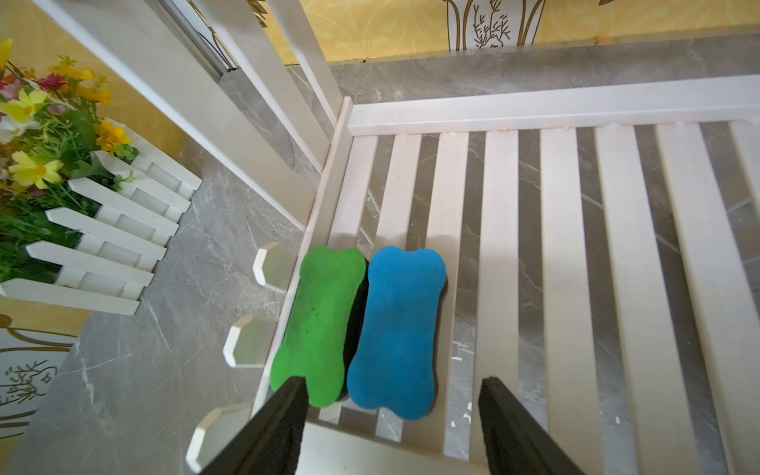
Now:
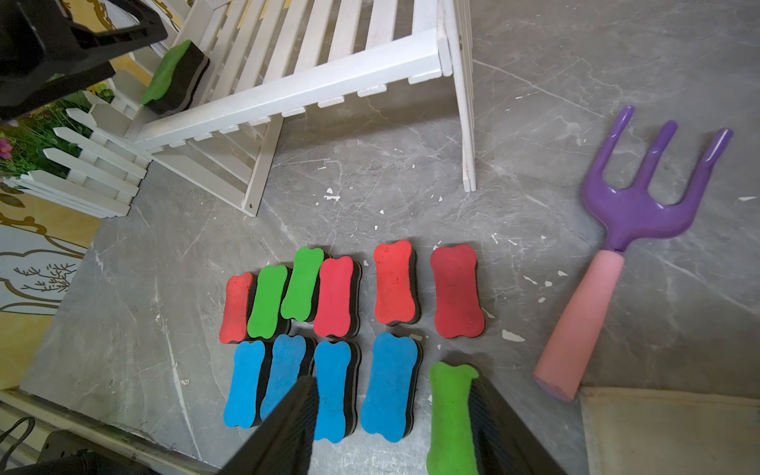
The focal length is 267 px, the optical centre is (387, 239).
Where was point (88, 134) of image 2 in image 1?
[94, 211]
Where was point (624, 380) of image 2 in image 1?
out of view
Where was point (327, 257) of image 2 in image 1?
out of view
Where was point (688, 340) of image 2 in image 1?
out of view
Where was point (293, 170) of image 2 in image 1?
hidden
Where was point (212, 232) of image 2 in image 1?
hidden
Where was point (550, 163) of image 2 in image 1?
out of view
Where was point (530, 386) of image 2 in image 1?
out of view
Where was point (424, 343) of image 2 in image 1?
out of view
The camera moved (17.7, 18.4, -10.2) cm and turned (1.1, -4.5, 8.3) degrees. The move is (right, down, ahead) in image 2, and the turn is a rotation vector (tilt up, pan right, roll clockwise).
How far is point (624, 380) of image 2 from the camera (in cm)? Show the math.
Same point in image 1: out of view, so can't triangulate
Depth ≈ 18.0 cm
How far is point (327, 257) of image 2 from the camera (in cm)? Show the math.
Same point in image 1: out of view, so can't triangulate
Depth ≈ 28.4 cm
